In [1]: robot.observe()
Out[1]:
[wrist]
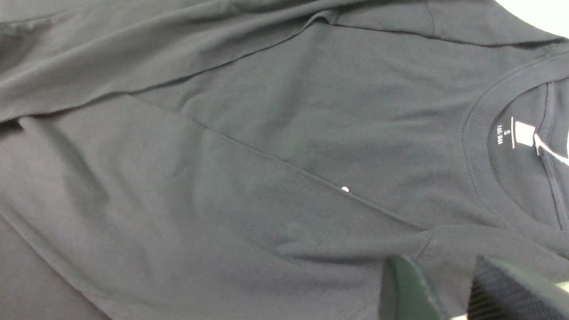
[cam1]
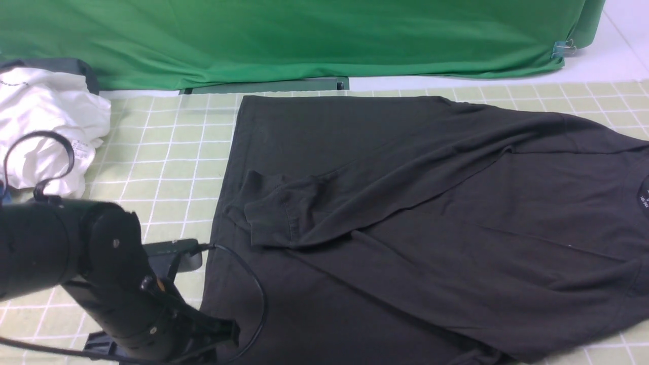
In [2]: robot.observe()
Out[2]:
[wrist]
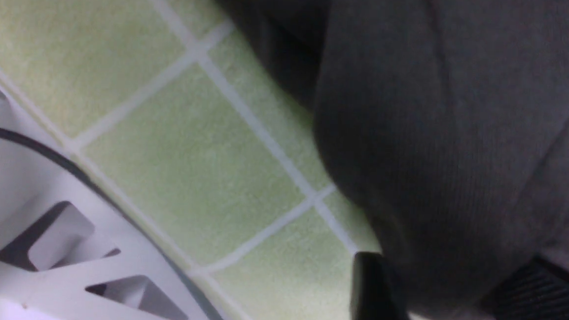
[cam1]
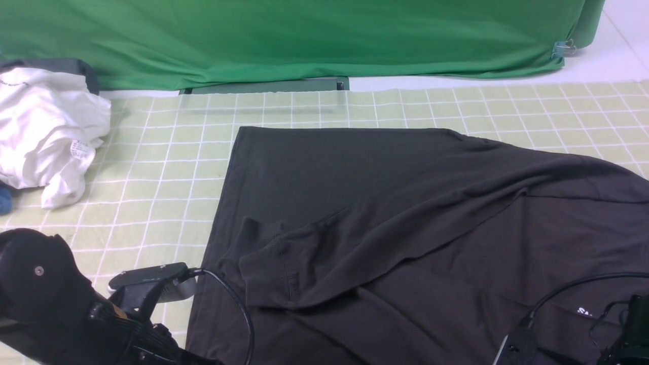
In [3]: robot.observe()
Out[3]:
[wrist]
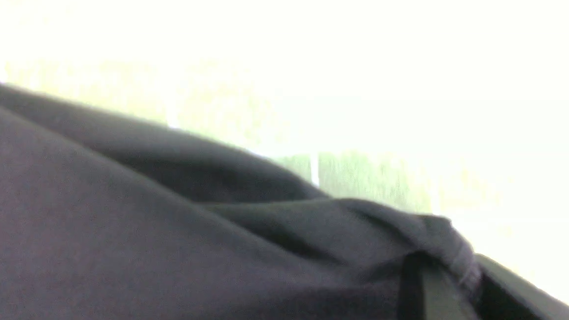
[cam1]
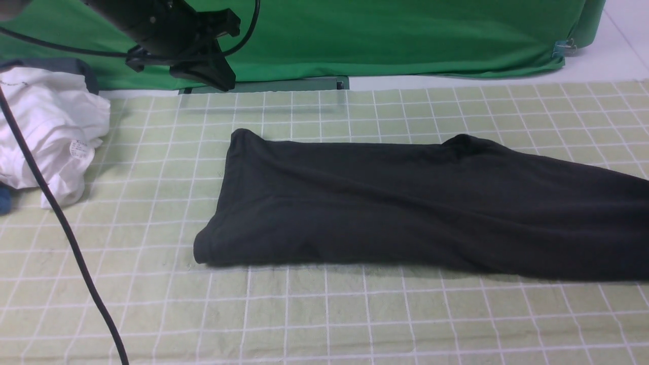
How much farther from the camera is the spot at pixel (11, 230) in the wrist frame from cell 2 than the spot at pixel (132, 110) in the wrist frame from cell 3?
13cm.
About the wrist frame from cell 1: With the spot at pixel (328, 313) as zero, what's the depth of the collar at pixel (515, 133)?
6cm.
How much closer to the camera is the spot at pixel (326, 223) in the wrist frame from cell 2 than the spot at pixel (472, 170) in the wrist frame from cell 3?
5cm.
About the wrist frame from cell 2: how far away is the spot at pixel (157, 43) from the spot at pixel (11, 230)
23cm.
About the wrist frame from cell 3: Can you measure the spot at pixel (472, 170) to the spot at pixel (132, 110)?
13cm.
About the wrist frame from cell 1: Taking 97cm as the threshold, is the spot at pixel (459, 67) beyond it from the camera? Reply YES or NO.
NO.
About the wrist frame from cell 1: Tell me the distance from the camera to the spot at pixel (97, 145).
39cm.
